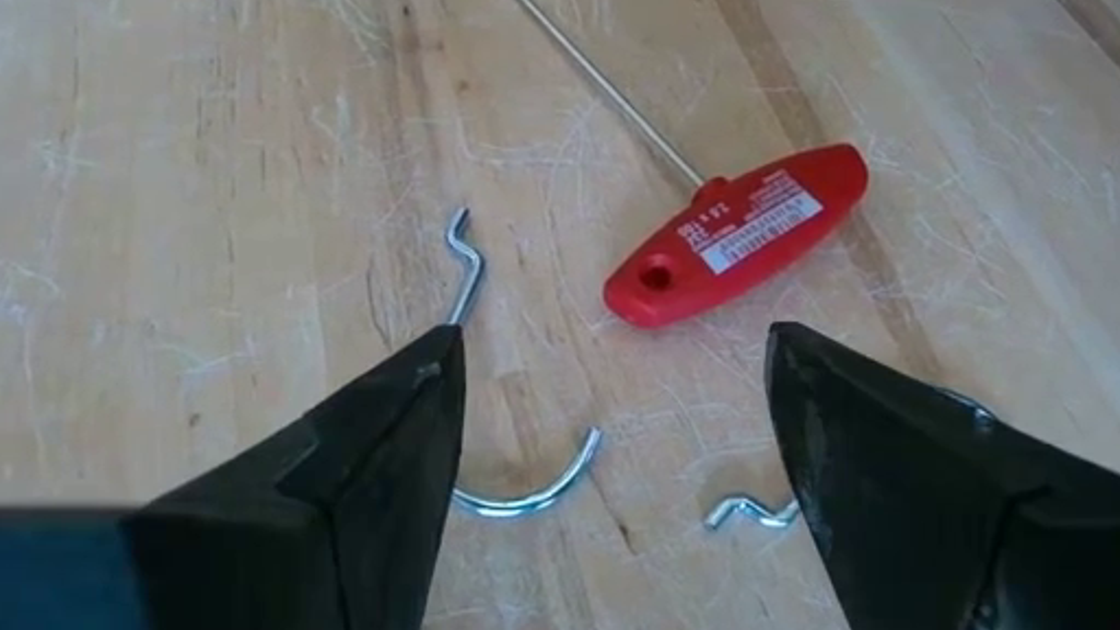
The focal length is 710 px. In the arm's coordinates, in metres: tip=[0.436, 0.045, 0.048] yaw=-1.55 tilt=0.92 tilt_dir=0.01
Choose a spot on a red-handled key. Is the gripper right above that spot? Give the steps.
Red-handled key: pixel (729, 224)
Going straight down, the gripper lands at: (594, 457)
Gap right in the picture ≈ 0.032 m
Gap up in the picture ≈ 0.050 m
Picture right, in the arm's axes = (cos(yaw), sin(yaw)) = (cos(-1.55), sin(-1.55)) = (0.021, -1.000)
Picture up, in the arm's axes = (-sin(yaw), cos(yaw)) = (1.000, 0.021)
Move = gap right * picture right + gap up * picture up = 0.032 * (0.021, -1.000) + 0.050 * (1.000, 0.021) = (0.051, -0.031) m
Target = tip + move = (0.436, 0.045) + (0.051, -0.031) = (0.487, 0.014) m
Distance to move = sqrt(0.051^2 + (-0.031)^2) = 0.060 m
Lined up (within 0.02 m)? 0.060 >= 0.02, so no
